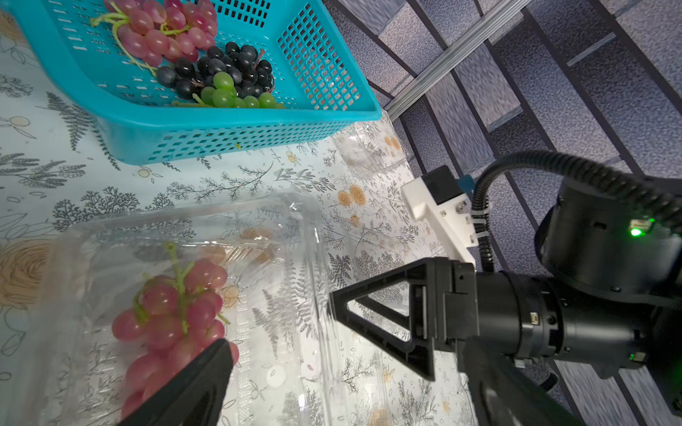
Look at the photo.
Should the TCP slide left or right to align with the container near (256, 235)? Left
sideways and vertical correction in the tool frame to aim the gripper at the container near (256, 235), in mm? Left by 96 mm / down by 53 mm
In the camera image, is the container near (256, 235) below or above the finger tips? Above
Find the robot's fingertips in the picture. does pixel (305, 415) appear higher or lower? Lower
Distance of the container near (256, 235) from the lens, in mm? 263 mm
